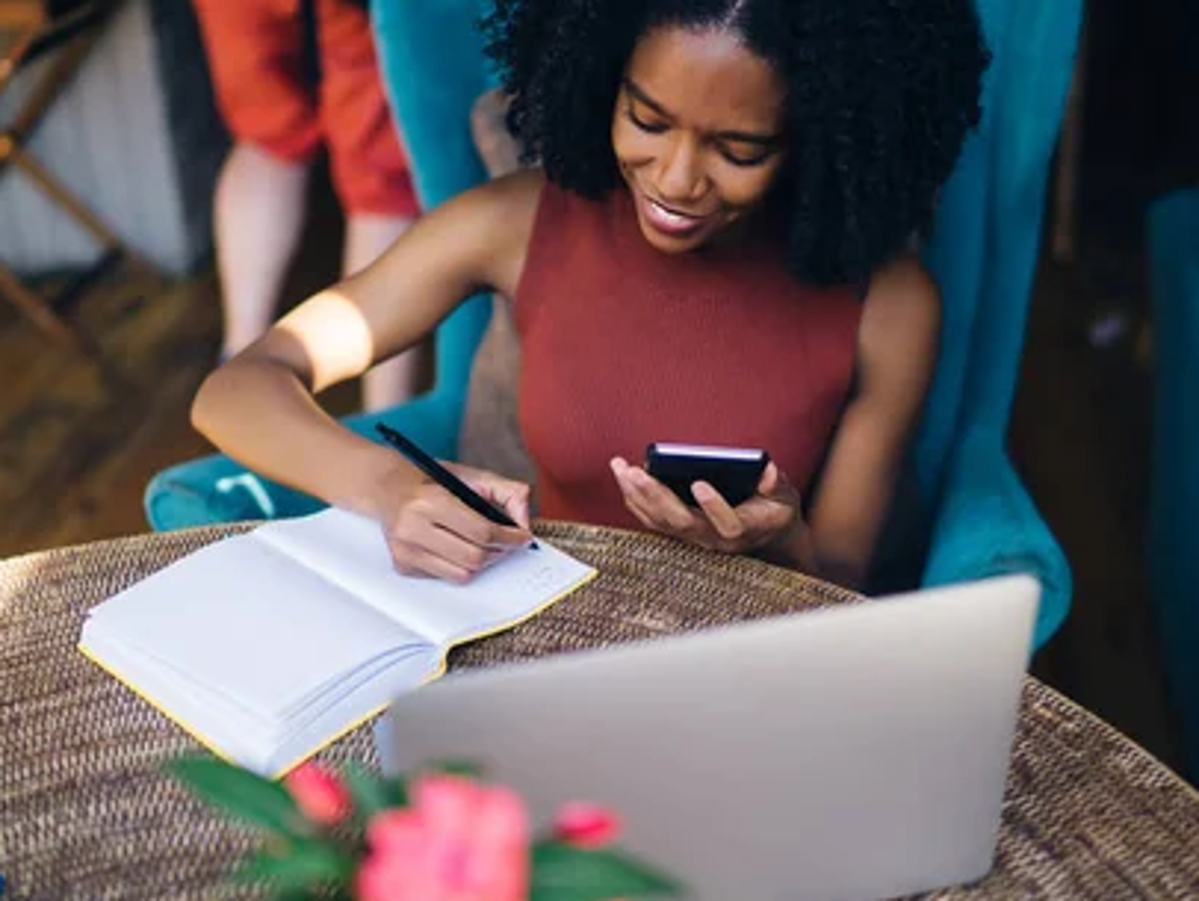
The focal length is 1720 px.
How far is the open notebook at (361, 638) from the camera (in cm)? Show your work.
Opposite edges: (80, 648), (594, 570)
Physical size ~ 37.2 cm
Size in pixels = sqrt((594 - 80)**2 + (648 - 570)**2) = 520 px
Depth = focal length * physical size / size in pixels = 1720 * 37.2 / 520 = 123.0 cm
